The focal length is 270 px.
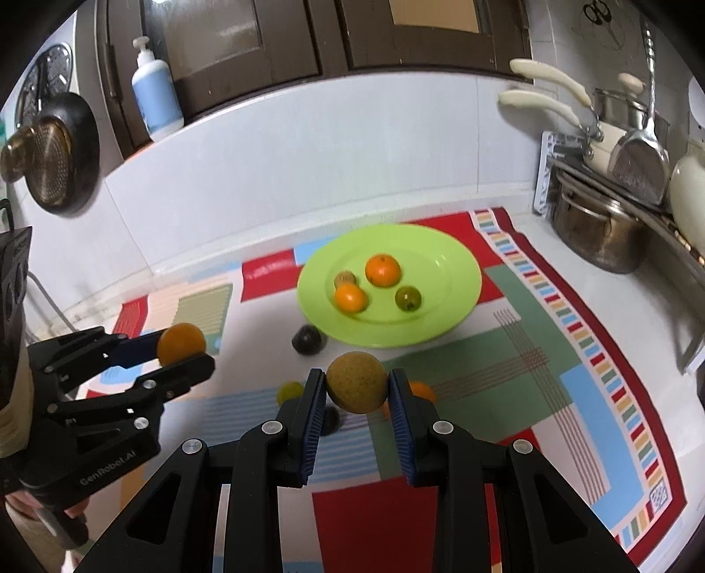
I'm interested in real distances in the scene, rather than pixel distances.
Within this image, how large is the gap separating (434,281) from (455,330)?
7.2 centimetres

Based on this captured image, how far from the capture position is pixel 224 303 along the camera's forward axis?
0.354 meters

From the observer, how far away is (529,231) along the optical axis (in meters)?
0.372

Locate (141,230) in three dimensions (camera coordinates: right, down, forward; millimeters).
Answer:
(-350, -117, 327)

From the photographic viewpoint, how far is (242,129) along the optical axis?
0.276m

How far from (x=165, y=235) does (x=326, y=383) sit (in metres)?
0.402

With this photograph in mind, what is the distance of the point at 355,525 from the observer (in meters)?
0.148

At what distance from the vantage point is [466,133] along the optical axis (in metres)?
0.323

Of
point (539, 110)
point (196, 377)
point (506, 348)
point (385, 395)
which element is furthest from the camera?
point (539, 110)

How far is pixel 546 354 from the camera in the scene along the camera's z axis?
22.0 centimetres

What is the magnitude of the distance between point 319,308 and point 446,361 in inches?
5.66

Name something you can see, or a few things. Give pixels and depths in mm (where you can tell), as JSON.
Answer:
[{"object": "brownish-yellow round fruit", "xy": [357, 384], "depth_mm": 104}, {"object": "yellow-green fruit", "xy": [290, 392]}]

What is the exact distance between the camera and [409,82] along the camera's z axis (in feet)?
0.872

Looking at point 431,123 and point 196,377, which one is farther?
point 431,123

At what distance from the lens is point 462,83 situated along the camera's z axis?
267 millimetres

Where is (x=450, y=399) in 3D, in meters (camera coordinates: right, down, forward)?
(0.081, 0.082, 0.212)

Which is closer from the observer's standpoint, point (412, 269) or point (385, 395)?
point (385, 395)

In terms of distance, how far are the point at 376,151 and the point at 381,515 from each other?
404 millimetres
